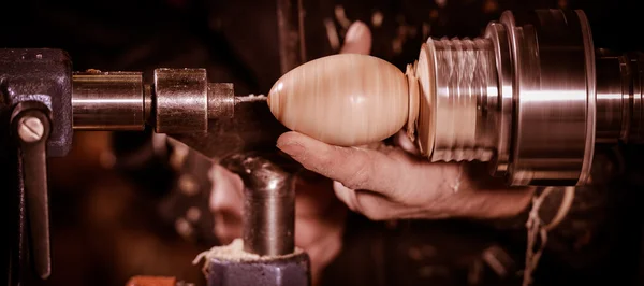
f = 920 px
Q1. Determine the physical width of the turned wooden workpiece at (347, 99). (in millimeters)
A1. roughly 56 mm

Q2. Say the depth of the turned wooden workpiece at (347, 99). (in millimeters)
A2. Looks like 556 mm.

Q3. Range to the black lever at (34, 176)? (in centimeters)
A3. About 52.3 cm from the camera.

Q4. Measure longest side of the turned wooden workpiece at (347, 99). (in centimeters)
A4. Roughly 9.1 cm.

